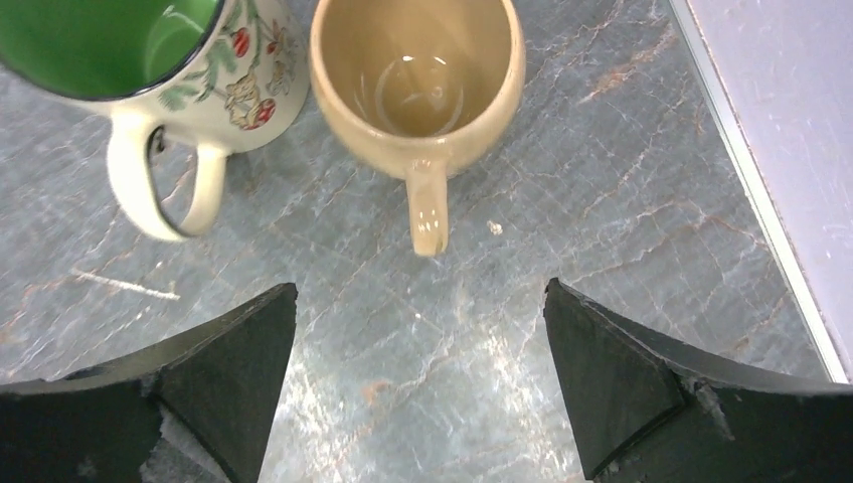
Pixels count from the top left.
[INFO] forward reach from the fingertips to the mug at pixel [415, 60]: 6 inches
[INFO] lens-to-handle at pixel [428, 171] distance: 7 inches
